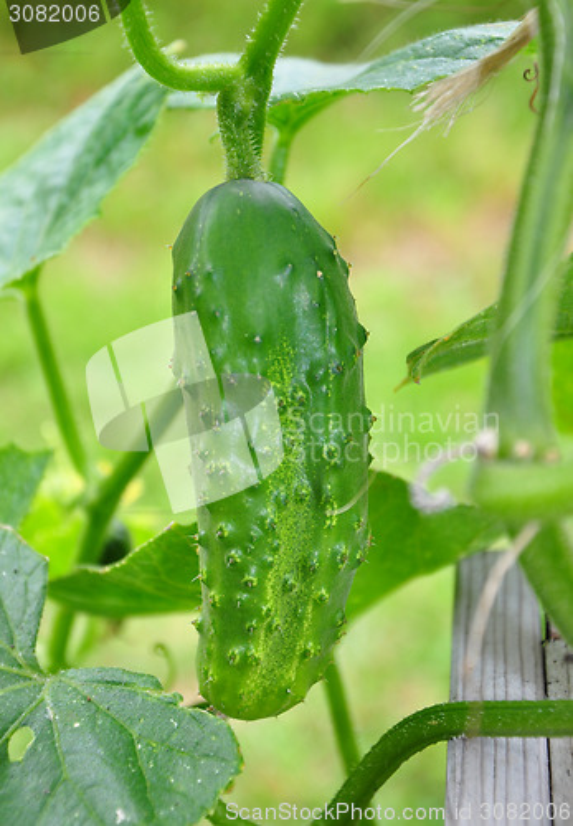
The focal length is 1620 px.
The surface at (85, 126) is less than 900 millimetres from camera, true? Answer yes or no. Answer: Yes.
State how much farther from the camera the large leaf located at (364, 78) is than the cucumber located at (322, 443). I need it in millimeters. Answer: 55 millimetres.
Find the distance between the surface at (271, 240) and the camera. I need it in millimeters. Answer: 327 millimetres.
